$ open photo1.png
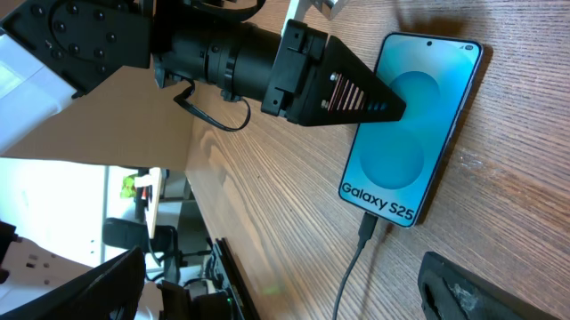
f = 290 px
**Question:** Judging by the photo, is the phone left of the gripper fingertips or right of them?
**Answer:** Right.

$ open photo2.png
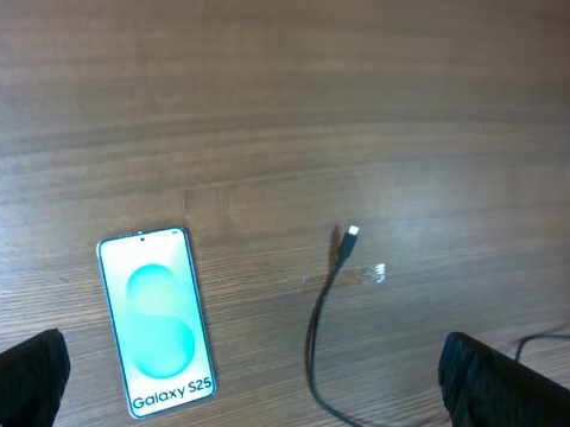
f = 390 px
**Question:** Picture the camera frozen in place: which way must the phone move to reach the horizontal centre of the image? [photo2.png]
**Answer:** Right.

